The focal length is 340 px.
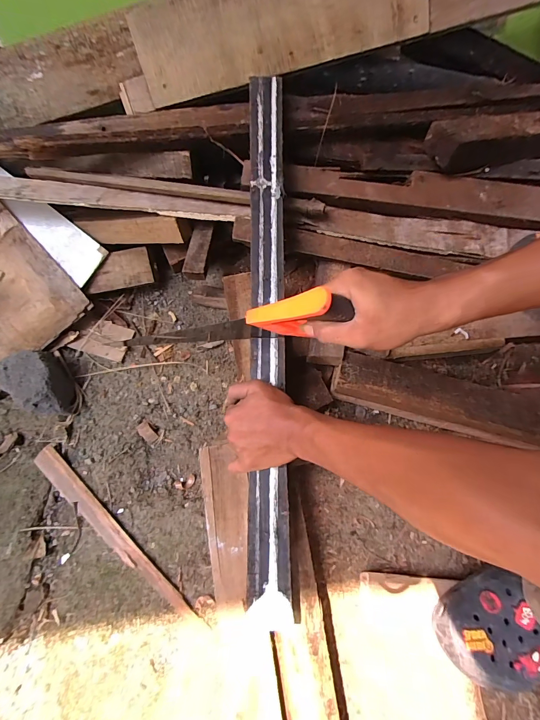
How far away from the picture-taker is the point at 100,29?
492mm

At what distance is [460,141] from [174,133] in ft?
1.401

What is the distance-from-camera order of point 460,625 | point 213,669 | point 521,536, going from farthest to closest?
1. point 213,669
2. point 460,625
3. point 521,536

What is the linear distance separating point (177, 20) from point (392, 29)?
0.314 metres

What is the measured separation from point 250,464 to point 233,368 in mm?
224

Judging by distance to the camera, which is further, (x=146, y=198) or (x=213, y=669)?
(x=146, y=198)

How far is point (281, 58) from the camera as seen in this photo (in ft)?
1.669

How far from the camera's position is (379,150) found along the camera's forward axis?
57.5 centimetres

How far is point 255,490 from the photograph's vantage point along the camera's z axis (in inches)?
16.25

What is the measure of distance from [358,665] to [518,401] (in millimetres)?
428

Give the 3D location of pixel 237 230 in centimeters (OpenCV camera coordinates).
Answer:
(-4.9, -19.6, 51.3)

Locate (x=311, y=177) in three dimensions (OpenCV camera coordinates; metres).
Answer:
(0.068, -0.294, 0.546)

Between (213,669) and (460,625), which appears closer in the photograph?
(460,625)

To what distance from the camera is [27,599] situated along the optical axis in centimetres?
49.7

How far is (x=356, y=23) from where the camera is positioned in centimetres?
49.9

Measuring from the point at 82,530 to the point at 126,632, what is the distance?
154 millimetres

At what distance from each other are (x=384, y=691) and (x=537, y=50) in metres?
1.080

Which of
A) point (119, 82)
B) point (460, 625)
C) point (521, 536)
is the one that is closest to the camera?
point (521, 536)

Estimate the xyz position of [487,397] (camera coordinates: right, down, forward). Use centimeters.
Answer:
(31.8, 5.5, 49.6)

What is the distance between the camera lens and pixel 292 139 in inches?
21.23

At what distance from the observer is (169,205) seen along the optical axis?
53.9cm

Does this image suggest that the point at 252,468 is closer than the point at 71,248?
Yes

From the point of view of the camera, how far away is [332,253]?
53.1 centimetres
